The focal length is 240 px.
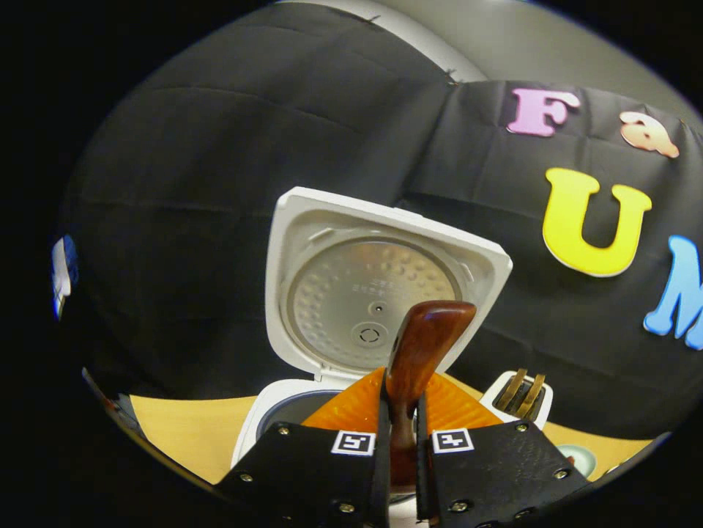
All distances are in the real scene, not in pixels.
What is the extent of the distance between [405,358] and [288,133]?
0.888 metres

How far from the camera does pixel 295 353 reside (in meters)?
0.251

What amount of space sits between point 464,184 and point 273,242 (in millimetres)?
691

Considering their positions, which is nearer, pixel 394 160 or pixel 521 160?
pixel 521 160

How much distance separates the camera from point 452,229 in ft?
0.697

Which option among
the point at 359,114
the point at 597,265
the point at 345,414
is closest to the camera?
the point at 345,414

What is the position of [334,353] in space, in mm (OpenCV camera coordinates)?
(-24, 117, 258)

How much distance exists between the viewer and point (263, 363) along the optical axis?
976mm

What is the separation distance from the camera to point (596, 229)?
1.187 feet

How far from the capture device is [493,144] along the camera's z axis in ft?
1.946

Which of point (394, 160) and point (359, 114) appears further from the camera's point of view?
point (394, 160)

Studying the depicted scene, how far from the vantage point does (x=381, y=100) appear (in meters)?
0.743

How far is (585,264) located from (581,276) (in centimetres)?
4.1

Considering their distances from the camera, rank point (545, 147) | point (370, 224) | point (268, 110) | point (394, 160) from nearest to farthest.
point (370, 224)
point (545, 147)
point (268, 110)
point (394, 160)

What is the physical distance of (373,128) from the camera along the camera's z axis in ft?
2.589

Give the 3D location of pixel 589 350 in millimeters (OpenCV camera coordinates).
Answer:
(610, 268, 337)

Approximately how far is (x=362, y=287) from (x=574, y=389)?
707mm

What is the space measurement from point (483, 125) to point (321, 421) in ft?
3.192

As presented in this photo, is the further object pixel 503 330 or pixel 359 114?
pixel 359 114

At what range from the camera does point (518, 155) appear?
53.5 centimetres

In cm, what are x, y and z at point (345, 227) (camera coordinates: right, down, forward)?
(-0.6, -3.4, 19.6)

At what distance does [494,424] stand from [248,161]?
2.986ft

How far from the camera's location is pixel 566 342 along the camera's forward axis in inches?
15.66
